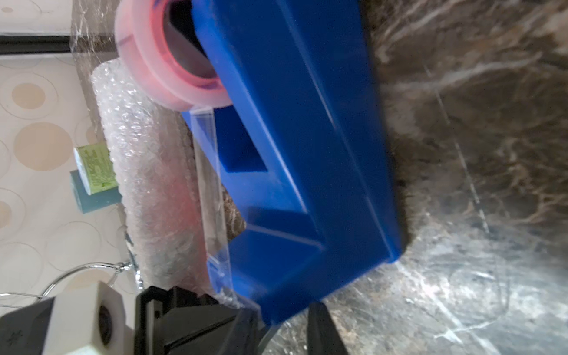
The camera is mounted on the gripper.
Question: Depth reading at the wine bottle at column 179, row 205?
Answer: That's 254 mm.

Question: Depth reading at the pink tape roll at column 156, row 42?
Answer: That's 84 mm.

Question: Depth reading at the bubble wrap at column 139, row 146?
Answer: That's 238 mm.

Question: Depth reading at the point at column 473, row 141?
Answer: That's 96 mm.

Question: Depth reading at the point at column 217, row 343?
Answer: That's 187 mm.

